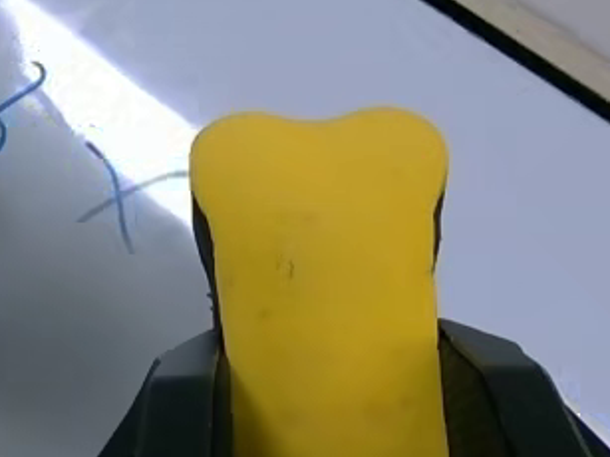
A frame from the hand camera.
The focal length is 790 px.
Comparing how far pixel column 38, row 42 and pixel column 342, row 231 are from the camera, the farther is pixel column 38, row 42.
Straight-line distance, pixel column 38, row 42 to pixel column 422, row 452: 6.6 inches.
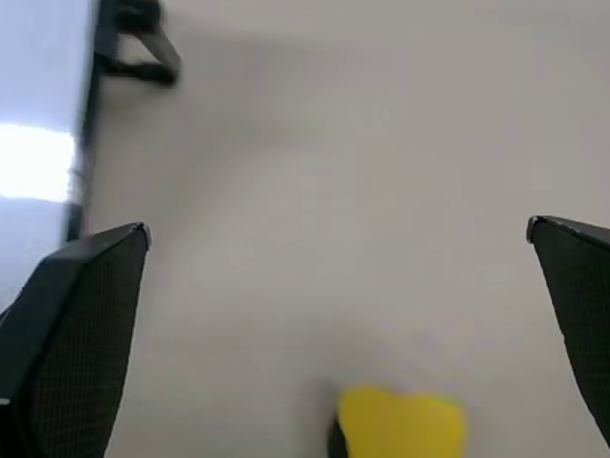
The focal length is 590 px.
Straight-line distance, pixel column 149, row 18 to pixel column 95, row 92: 1.3 inches.
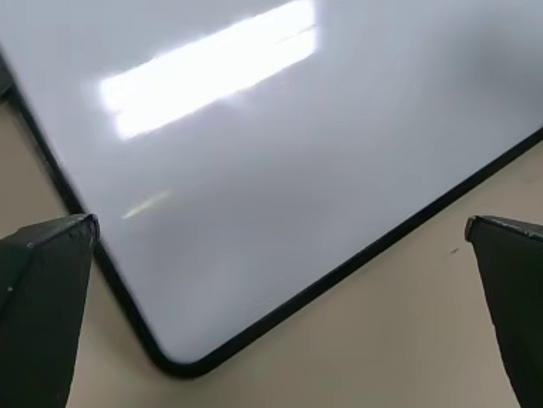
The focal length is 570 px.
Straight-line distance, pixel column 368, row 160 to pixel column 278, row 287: 2.1 inches.
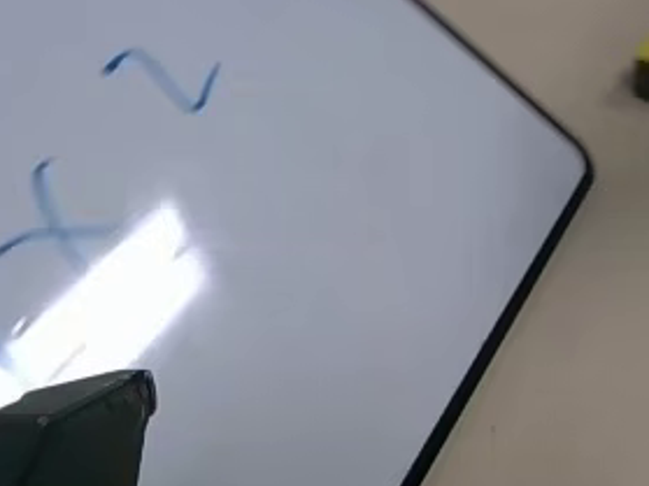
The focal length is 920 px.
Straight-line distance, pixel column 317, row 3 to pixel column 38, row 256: 5.3 inches.
